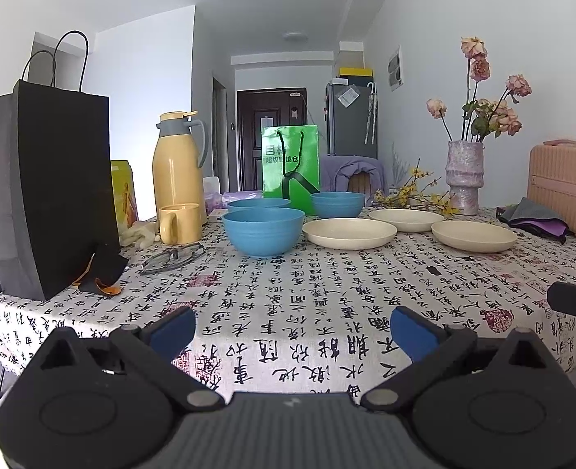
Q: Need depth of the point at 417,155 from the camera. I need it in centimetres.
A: 219 cm.
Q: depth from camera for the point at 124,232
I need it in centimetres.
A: 63 cm.
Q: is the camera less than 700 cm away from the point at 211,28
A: Yes.
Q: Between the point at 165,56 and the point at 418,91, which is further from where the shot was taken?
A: The point at 165,56.
